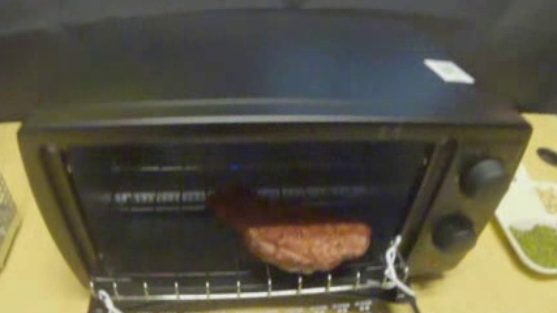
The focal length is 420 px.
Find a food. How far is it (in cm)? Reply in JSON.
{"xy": [299, 239], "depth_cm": 29.8}
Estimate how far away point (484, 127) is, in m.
0.251
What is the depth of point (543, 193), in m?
0.457
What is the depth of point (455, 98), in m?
0.269
